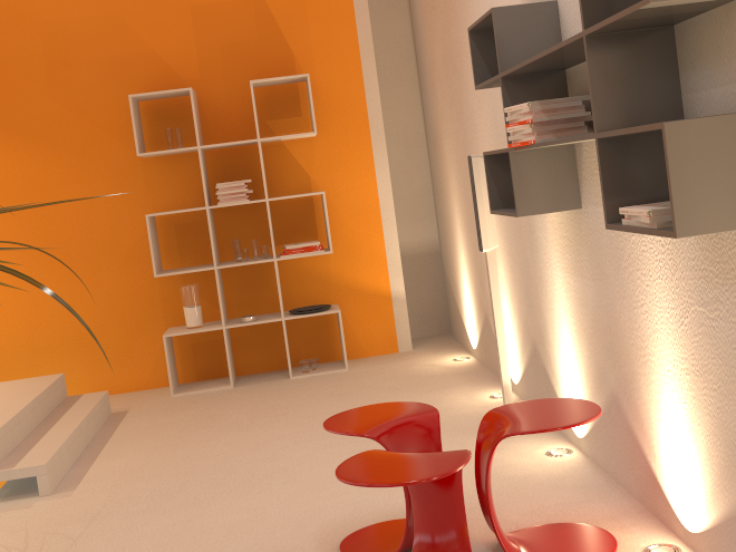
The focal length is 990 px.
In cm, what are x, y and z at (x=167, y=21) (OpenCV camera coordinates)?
(-138, -175, 676)

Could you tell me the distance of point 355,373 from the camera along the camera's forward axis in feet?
21.6

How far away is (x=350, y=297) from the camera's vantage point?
704 cm

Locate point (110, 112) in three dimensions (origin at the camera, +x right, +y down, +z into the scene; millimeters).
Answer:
(-1766, -1127, 6782)

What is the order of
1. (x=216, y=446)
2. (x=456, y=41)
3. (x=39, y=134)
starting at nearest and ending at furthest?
1. (x=216, y=446)
2. (x=456, y=41)
3. (x=39, y=134)

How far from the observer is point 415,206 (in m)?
7.52

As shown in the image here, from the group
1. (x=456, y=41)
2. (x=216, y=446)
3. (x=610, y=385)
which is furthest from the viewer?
(x=456, y=41)

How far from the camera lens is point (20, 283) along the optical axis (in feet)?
22.4

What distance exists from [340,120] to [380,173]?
47 centimetres

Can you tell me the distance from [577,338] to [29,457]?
2672 millimetres

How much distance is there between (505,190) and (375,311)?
3.00 metres

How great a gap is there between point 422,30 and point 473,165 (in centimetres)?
264

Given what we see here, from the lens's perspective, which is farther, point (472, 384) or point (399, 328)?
point (399, 328)

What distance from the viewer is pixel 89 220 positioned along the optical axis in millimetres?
6835

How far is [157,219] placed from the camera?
22.6 ft

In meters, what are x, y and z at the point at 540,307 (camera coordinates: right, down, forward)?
(0.80, 0.14, 4.60)

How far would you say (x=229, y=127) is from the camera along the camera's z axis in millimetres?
6860

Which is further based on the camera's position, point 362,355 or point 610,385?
point 362,355

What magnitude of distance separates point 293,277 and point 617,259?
151 inches

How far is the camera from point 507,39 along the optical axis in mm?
3645

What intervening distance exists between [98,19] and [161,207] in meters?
1.35

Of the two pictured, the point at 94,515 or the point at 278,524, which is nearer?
the point at 278,524

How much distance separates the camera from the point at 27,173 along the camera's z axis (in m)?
6.77
